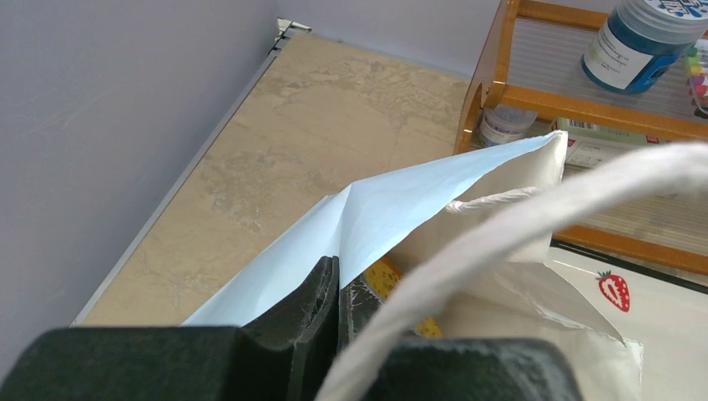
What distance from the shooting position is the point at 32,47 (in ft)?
0.941

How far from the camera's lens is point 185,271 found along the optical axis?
1.292ft

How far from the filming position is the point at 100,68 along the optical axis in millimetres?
345

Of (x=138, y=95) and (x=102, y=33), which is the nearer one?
(x=102, y=33)

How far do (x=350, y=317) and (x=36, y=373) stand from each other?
6.0 centimetres

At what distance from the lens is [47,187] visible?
1.094 ft

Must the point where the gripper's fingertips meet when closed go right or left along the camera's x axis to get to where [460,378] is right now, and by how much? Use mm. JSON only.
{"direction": "right", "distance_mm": 16}

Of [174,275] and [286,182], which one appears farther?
[286,182]

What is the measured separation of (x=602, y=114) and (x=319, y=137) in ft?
1.037

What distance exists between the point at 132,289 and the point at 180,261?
0.183 ft

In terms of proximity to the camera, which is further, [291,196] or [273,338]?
[291,196]

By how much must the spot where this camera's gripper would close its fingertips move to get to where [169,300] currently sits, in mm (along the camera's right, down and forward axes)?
(-194, 78, 231)

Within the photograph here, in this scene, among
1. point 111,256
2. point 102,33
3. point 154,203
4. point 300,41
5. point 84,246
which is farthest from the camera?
point 300,41

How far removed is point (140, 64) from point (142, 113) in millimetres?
53

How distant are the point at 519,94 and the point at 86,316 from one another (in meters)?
0.484

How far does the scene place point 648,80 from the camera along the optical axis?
30.0cm

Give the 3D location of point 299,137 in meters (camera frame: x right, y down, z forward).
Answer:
(-0.080, -0.089, 0.481)

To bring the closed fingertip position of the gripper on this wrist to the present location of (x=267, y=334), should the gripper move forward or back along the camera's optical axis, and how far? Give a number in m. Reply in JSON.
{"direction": "back", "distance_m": 0.077}

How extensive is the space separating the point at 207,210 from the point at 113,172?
0.106 m

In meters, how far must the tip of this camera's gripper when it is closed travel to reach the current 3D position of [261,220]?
0.295

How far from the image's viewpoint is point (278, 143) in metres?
0.477

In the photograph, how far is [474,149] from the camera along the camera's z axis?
1.520 feet

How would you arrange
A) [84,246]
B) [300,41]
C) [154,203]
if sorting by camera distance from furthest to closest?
[300,41], [154,203], [84,246]

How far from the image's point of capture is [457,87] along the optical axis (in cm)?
52.6

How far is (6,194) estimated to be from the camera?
0.304m

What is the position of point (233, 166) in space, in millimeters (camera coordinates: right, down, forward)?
(-161, -48, 459)

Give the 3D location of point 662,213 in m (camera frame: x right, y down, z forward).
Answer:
(0.366, 0.011, 0.429)
